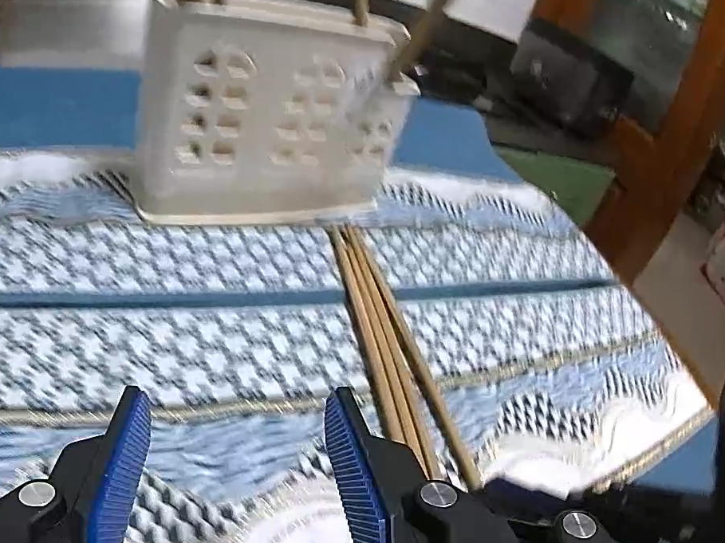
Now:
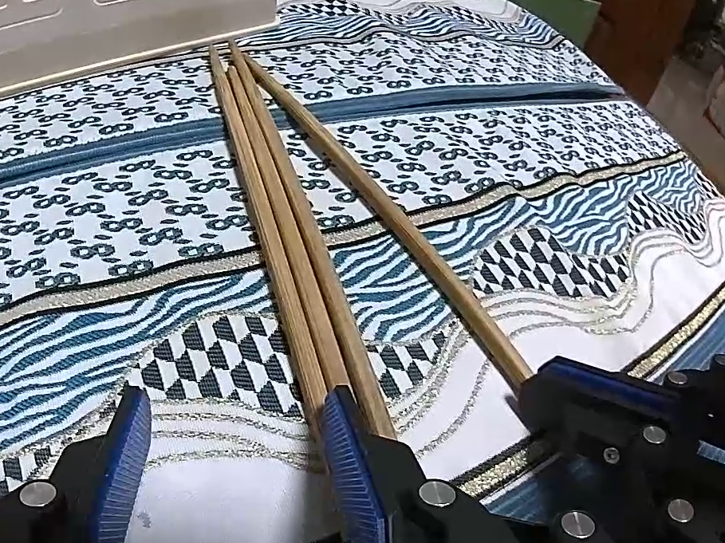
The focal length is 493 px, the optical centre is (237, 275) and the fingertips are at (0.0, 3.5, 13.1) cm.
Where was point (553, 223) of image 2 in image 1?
[551, 390]
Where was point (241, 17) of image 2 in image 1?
[351, 197]
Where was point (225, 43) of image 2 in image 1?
[342, 220]
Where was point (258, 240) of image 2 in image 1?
[373, 384]
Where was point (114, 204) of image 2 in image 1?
[280, 343]
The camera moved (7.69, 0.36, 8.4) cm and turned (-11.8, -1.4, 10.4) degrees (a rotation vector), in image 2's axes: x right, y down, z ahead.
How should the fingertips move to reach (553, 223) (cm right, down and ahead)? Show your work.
Match in image 1: (551, 390)
Lens distortion: too large to triangulate
Depth ≈ 19.2 cm
Right of the camera ≈ 14.5 cm
Down from the camera ≈ -2.4 cm
From the fingertips = (right, down, depth) − fingertips = (14.5, -2.4, 19.2) − (0.0, 3.5, 13.1) = (14.5, -5.9, 6.1) cm
Would the fingertips close on that exact spot? no
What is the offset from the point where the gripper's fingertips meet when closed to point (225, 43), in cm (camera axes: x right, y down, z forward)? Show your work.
Match in image 1: (342, 220)
Lens distortion: large, but it mostly cancels out here
With the camera's turn undone = (342, 220) rotated by (11.8, 1.4, -10.4) degrees = (338, 93)
Shift in x = 338 − 225 = 113 px
Pixels from centre = 338 − 237 = 101 px
Depth = (focal length × move right − pixels from centre × move ahead) / shift = (493 × 7.69 − 101 × 8.4) / 113 = (3791.17 − 848.4) / 113 = 2942.77 / 113 = 26.0 cm
Right of the camera ≈ -0.7 cm
Down from the camera ≈ -13.3 cm
From the fingertips = (right, down, depth) − fingertips = (-0.7, -13.3, 26.0) − (0.0, 3.5, 13.1) = (-0.7, -16.8, 12.9) cm
Would the fingertips close on that exact spot? no
